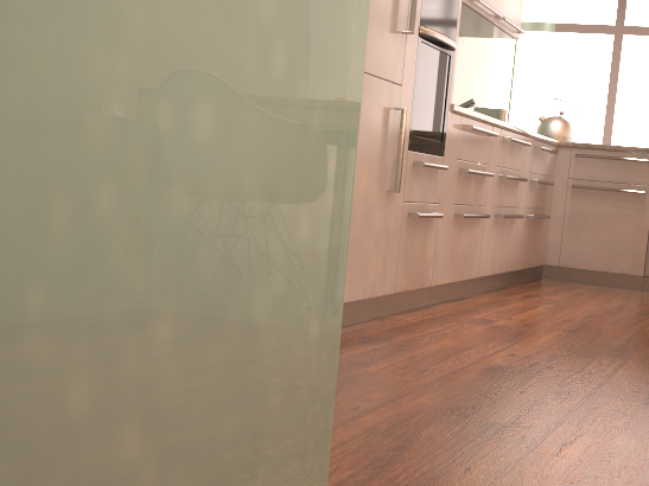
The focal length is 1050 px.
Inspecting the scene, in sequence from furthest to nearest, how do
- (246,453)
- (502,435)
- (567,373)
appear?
1. (567,373)
2. (502,435)
3. (246,453)

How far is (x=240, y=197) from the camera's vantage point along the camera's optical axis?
1165mm

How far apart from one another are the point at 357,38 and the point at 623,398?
175 centimetres

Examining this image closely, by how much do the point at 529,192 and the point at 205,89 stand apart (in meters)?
5.22

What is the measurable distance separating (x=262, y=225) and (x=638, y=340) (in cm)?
316

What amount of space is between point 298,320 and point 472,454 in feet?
2.90

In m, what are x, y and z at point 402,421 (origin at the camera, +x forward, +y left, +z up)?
(2.34, -0.18, -0.40)

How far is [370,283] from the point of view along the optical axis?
12.9 feet

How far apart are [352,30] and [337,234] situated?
0.27 meters

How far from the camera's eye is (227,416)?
1.19 m

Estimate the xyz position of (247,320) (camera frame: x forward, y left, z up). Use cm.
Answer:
(121, 9, -9)

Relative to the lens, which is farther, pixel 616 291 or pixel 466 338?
pixel 616 291

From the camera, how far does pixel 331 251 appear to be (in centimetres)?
141

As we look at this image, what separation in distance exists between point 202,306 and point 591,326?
3.54 metres

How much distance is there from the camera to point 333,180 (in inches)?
54.8

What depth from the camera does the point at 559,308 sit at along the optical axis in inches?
197

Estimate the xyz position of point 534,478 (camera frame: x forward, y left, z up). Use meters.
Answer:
(1.94, -0.40, -0.45)

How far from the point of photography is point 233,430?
1205 millimetres

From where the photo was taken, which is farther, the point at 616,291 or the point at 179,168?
the point at 616,291

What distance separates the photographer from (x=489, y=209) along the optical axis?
5.34 m

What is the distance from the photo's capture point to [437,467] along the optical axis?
1.97 m

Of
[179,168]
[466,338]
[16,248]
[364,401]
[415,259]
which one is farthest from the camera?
[415,259]

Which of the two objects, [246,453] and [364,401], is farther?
[364,401]
